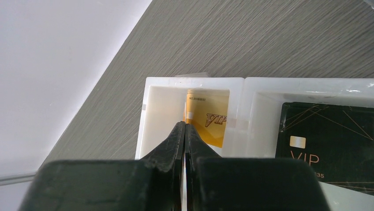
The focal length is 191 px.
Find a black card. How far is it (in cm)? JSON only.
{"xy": [326, 136], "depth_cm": 13.9}
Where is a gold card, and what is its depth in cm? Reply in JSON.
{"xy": [211, 120], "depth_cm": 21.4}
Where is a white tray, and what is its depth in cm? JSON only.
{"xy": [189, 81], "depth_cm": 17.7}
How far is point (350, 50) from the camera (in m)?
0.163
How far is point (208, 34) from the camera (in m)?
0.266
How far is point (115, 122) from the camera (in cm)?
41.1
